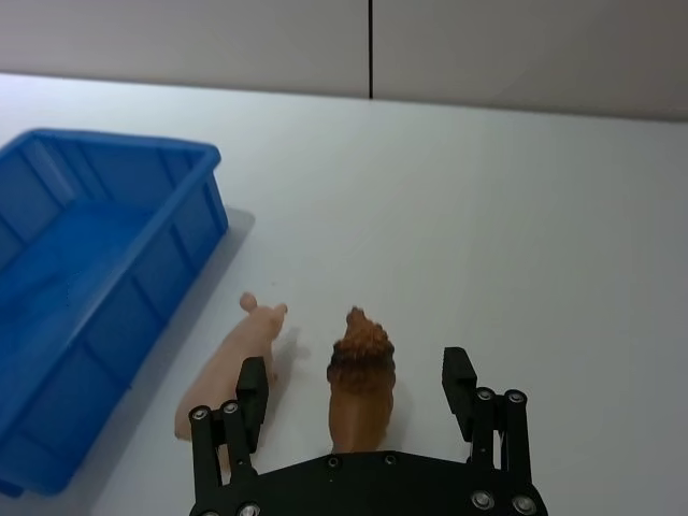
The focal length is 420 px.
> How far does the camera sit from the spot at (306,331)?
284 mm.
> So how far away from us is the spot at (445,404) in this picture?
244 mm.
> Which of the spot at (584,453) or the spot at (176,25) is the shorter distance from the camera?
The spot at (584,453).
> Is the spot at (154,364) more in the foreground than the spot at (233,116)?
Yes.
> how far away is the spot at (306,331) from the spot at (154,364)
101 mm.
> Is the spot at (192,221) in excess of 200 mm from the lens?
Yes.
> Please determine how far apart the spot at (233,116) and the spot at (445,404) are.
392 mm.
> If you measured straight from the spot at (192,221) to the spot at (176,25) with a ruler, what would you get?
327 mm.
